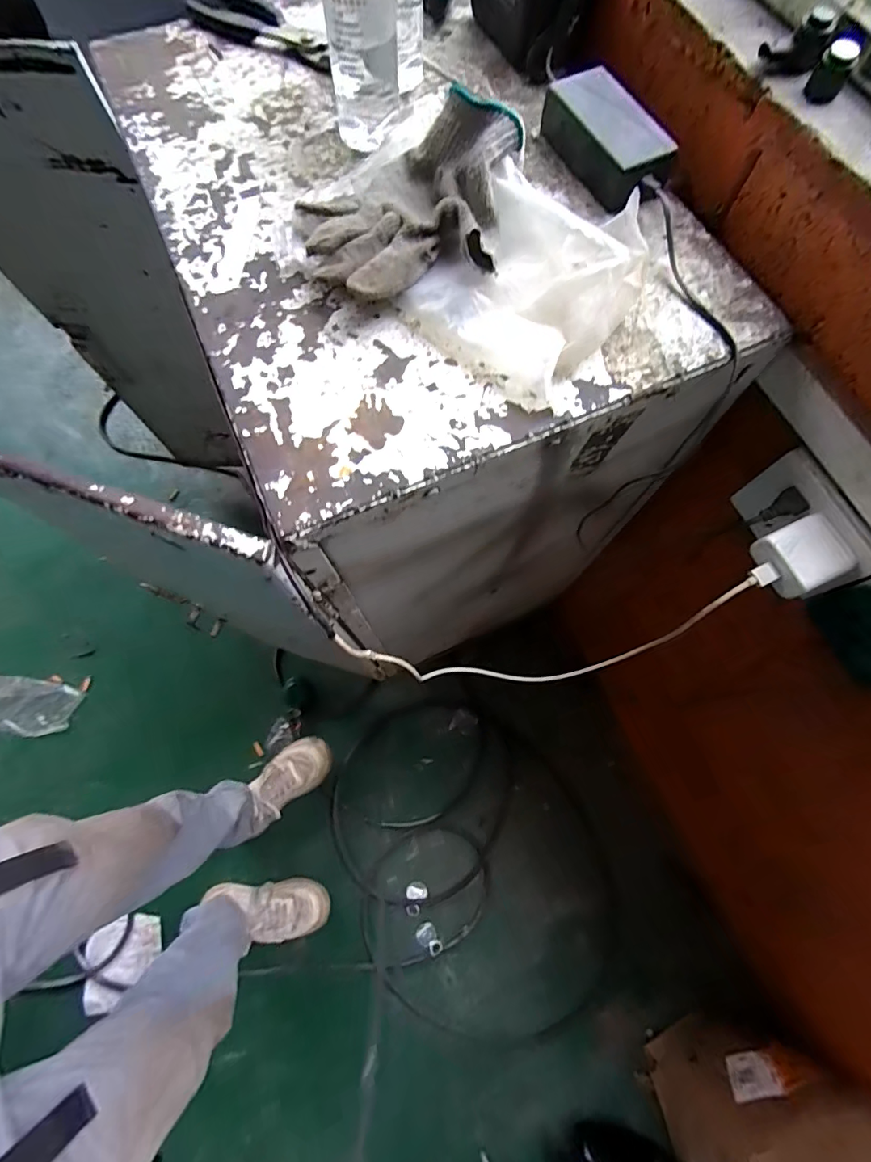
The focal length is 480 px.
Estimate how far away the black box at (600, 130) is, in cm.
38.9
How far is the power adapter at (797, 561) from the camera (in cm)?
39.4
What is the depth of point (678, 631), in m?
0.45
